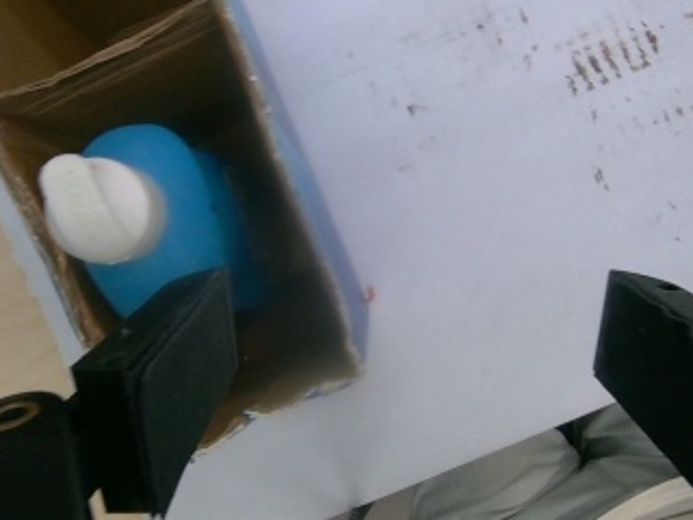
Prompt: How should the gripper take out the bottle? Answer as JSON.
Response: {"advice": "Reach in from above, grip the bottle by its cap or upper body, and lift it straight up without catching the box walls."}

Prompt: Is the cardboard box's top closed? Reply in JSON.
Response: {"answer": "no"}

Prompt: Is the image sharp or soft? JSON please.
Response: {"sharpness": "soft"}

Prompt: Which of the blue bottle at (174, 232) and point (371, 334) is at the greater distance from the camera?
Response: point (371, 334)

